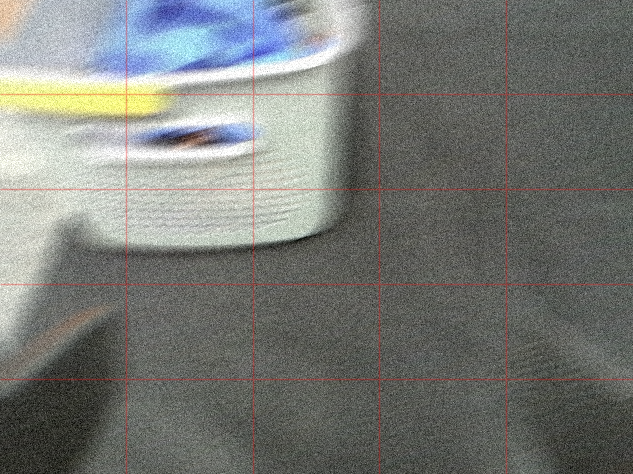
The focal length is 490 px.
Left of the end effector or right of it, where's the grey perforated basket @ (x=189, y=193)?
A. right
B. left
B.
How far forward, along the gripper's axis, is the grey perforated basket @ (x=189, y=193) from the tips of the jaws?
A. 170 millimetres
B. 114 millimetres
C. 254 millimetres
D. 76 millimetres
C.
